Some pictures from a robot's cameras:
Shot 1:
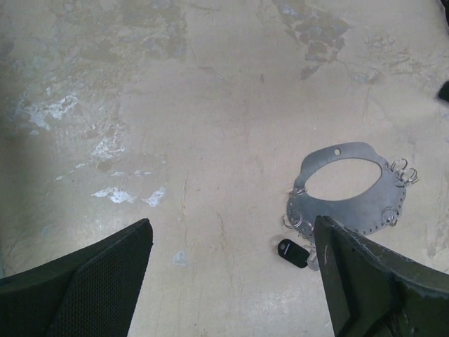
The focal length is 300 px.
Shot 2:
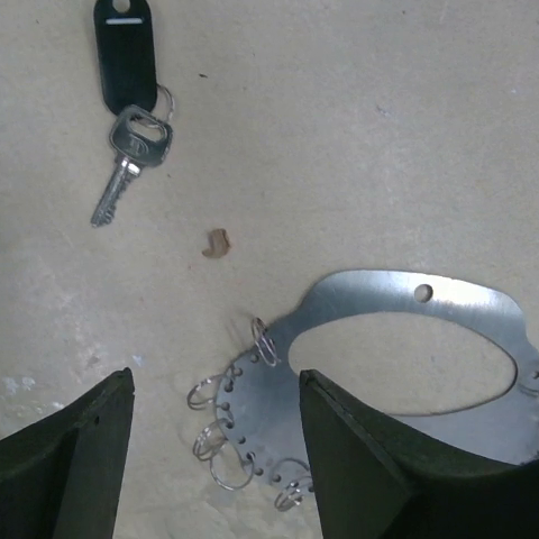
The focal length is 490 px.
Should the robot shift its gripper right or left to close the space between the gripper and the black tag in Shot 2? Left
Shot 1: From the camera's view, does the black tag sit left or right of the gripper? Right
